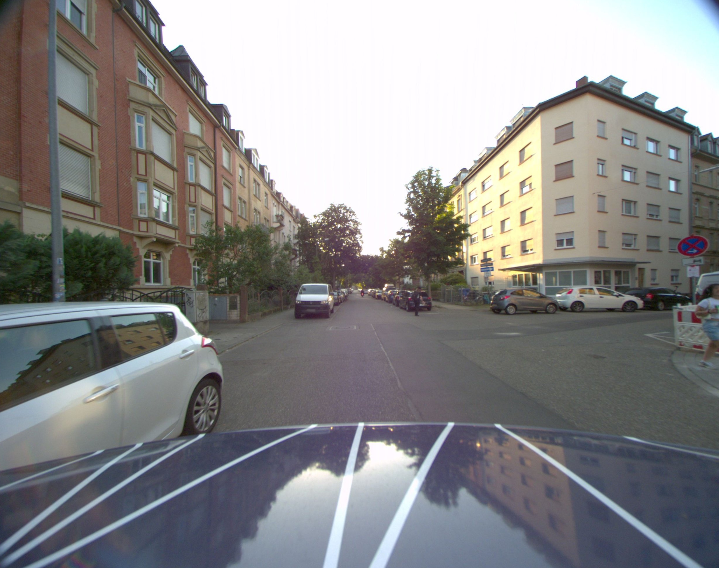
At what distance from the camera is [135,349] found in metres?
2.59

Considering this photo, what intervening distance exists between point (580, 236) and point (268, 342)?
78.0 ft

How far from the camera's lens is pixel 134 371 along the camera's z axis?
2344mm

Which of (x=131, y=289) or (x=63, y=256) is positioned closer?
(x=63, y=256)

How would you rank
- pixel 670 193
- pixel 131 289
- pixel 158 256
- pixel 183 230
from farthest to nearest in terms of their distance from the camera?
1. pixel 670 193
2. pixel 183 230
3. pixel 158 256
4. pixel 131 289

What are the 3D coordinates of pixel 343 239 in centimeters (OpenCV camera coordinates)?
(-241, -682, 4145)

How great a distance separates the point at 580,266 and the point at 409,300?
1526 cm

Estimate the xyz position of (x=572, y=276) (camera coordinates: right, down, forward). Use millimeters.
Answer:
(16710, -539, 20681)

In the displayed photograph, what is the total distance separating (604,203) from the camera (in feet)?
68.3

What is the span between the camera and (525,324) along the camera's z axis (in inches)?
444

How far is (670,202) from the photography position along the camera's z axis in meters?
24.4

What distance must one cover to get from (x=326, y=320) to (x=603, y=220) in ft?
74.1

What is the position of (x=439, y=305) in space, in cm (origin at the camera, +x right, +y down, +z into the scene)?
(737, 194, 2422)

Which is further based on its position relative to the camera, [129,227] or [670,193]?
[670,193]

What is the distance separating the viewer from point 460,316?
15.1 m

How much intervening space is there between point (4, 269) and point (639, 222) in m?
34.8

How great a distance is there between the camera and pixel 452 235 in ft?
67.1

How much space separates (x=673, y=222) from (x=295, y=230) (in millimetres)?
49676

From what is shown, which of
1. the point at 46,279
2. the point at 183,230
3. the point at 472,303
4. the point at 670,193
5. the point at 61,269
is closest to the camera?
the point at 46,279

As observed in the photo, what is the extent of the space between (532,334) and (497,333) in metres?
1.09

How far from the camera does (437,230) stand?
19.9m

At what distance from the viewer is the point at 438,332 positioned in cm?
964

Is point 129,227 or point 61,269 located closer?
point 61,269
